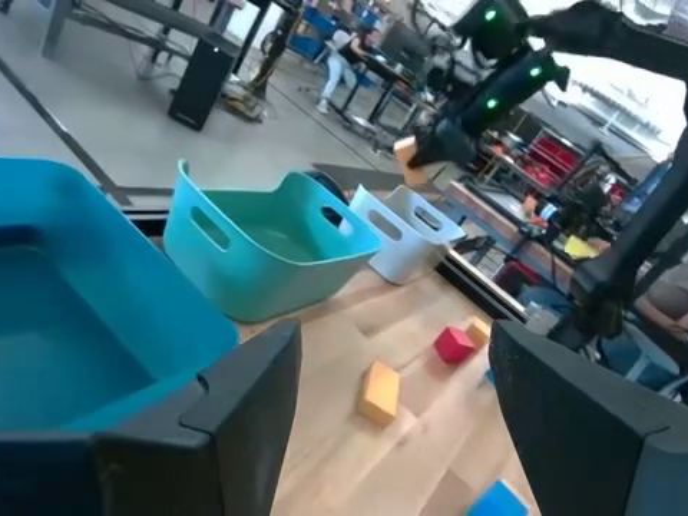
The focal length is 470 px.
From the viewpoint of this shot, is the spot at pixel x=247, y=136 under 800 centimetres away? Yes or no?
Yes.
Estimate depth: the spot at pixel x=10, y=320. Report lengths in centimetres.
~27.7 centimetres.
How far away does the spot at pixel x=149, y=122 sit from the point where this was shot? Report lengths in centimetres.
~296.1 centimetres.
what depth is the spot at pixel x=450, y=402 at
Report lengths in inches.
~18.3 inches.
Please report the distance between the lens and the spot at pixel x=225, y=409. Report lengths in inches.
~2.6 inches.
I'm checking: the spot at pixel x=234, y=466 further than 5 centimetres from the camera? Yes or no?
Yes.
